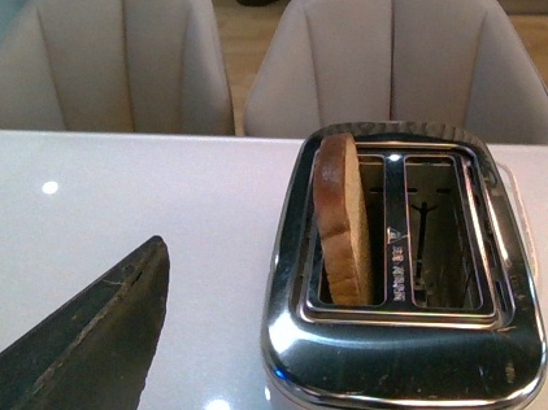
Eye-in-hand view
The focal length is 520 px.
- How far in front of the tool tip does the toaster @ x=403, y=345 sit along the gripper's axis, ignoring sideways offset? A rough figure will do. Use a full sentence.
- The remaining forward travel before the fingers are even with the toaster @ x=403, y=345 is 93 millimetres.
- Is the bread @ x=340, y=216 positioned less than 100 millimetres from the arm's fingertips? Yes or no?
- no
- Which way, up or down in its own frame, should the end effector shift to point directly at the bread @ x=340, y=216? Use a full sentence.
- In the gripper frame, pointing straight at the bread @ x=340, y=216 requires the gripper to move down.
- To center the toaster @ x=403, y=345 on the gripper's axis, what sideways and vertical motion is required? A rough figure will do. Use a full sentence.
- The gripper is lined up with the toaster @ x=403, y=345 once it moves 24 millimetres right and 143 millimetres down.
